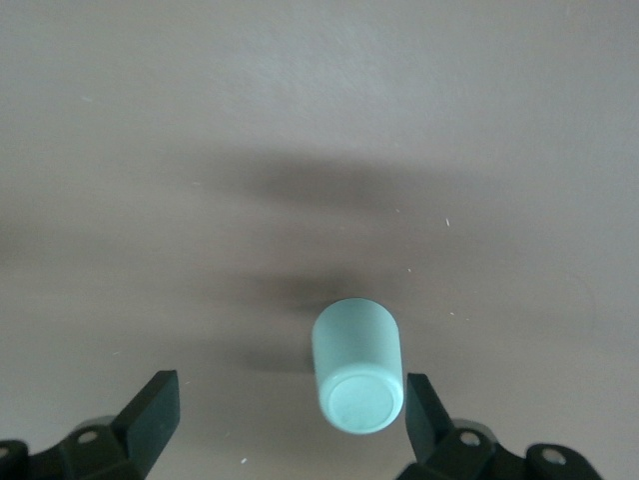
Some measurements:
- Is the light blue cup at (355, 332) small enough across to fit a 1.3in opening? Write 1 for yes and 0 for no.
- 0
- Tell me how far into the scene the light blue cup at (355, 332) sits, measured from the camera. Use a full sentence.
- Measured from the camera, the light blue cup at (355, 332) is 28.5cm away.
